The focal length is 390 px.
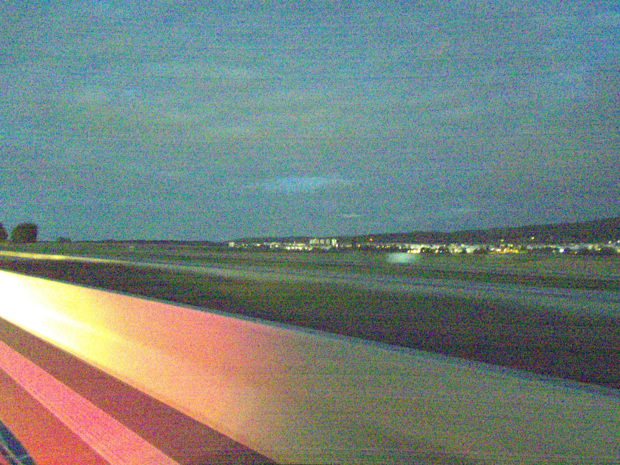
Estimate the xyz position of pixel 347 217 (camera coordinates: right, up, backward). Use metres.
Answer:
(2.83, 1.14, -29.31)

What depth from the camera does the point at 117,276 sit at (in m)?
8.56

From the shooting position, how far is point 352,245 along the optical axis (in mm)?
28784

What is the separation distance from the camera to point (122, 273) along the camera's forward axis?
9.51 metres

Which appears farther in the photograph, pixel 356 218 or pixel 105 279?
pixel 356 218

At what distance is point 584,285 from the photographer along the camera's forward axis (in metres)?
17.4

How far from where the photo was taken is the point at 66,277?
8.35 meters

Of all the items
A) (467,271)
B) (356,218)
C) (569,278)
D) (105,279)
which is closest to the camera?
(105,279)

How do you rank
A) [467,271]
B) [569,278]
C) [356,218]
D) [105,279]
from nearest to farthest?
1. [105,279]
2. [569,278]
3. [467,271]
4. [356,218]

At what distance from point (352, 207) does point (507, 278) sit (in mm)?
12187

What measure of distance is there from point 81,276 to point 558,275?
19.2 meters

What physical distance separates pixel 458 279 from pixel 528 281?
327 cm

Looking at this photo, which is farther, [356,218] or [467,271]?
[356,218]

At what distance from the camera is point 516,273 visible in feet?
63.2

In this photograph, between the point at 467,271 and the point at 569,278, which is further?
the point at 467,271

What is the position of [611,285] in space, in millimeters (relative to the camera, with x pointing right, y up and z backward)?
(12859, -2189, -16898)

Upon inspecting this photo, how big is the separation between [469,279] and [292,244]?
18422 mm

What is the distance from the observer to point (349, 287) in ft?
48.5

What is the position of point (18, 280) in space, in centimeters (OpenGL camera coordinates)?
(-553, -89, -718)

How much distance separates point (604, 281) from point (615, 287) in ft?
1.77

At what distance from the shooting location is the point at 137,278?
807cm

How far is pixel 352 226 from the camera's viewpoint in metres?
28.8

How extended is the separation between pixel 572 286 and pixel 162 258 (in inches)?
1421
